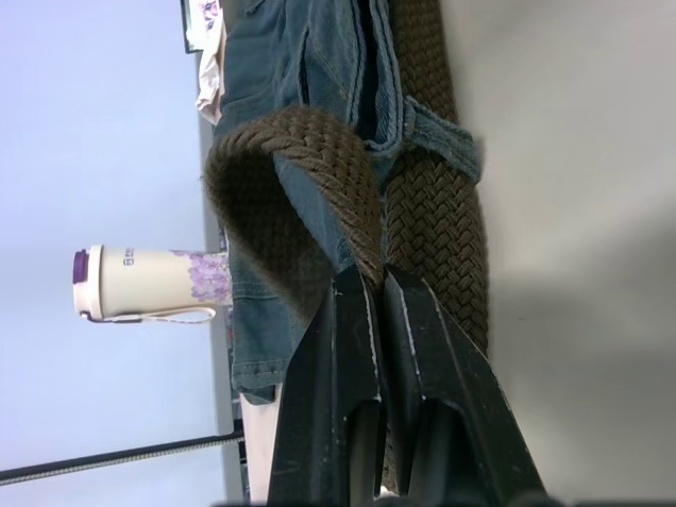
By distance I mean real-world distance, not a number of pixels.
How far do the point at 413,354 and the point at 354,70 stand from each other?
11.9cm

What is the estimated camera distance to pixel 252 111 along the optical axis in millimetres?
354

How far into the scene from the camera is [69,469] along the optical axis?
583mm

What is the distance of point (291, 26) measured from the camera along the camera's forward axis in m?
0.27

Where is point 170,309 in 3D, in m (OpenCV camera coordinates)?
(-0.182, 0.061, 0.456)

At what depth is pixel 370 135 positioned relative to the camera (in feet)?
0.47

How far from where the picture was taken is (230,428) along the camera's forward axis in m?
0.67

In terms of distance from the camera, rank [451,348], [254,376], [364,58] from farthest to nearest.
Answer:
[254,376]
[364,58]
[451,348]

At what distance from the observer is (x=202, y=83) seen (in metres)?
0.69

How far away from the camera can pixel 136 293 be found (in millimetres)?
435

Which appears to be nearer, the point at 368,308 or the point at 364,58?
the point at 368,308

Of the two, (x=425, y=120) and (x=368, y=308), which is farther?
(x=425, y=120)

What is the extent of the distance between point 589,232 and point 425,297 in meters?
0.07

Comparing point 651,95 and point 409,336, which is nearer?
point 409,336

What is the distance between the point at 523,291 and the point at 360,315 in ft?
0.29

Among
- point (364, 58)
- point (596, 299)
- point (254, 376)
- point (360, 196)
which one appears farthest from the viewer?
point (254, 376)

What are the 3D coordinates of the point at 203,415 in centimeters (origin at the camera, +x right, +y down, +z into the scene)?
(-21.3, 25.5, 66.4)

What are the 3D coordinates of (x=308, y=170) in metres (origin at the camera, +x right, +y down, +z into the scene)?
(-0.006, -0.017, 0.087)

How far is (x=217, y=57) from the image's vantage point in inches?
26.02

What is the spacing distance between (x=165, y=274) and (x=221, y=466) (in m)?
0.36

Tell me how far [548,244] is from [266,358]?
0.793 ft

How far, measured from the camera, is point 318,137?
92 millimetres

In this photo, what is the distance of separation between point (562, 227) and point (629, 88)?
0.04 meters
